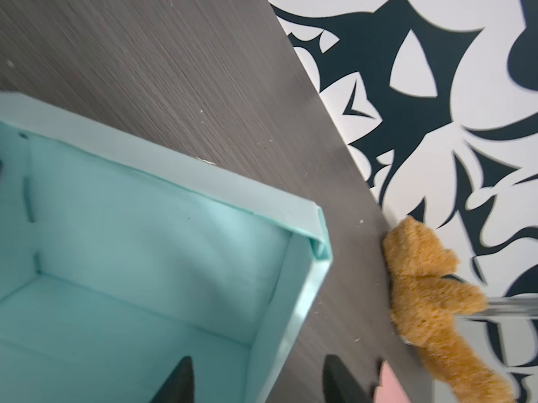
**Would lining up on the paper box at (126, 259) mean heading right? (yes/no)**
No.

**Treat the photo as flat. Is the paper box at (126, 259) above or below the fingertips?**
Above.

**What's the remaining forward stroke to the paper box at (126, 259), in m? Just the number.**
0.059

